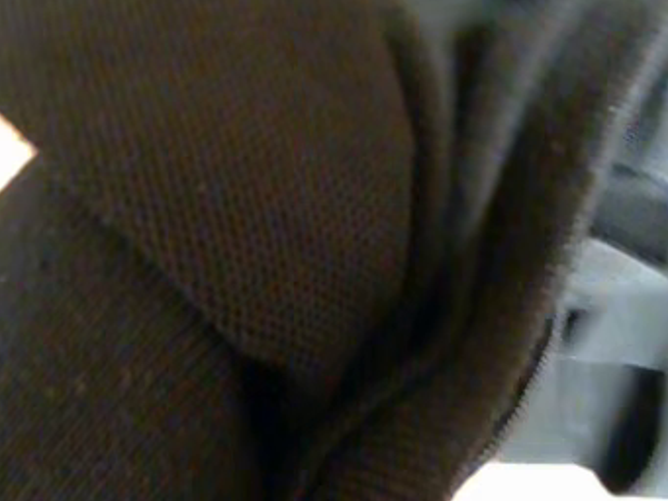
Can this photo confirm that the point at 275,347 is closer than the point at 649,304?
Yes

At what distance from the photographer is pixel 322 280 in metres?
0.063

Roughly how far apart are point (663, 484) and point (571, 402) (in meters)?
0.046

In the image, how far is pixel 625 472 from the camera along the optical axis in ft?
0.707

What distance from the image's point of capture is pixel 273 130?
0.064m

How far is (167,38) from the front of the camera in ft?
0.214

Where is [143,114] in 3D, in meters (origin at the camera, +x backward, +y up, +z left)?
(-0.060, 0.013, 0.018)

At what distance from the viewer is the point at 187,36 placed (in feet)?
0.216

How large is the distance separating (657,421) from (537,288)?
0.173m

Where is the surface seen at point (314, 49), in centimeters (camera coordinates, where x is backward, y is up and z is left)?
(-7.1, 2.2, 0.2)

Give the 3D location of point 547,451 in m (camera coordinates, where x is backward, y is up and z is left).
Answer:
(-0.213, -0.066, -0.070)

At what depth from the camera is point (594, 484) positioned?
0.228 meters

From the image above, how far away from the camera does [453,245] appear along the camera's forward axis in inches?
2.96

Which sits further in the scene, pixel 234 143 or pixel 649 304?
pixel 649 304

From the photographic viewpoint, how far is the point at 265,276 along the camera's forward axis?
0.199ft

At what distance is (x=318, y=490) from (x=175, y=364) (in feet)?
0.066

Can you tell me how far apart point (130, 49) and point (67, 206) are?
0.017m

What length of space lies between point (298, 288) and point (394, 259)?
0.012m

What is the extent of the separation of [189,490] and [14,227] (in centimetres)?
3.1

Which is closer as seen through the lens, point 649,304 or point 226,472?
point 226,472

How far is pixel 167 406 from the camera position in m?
0.059
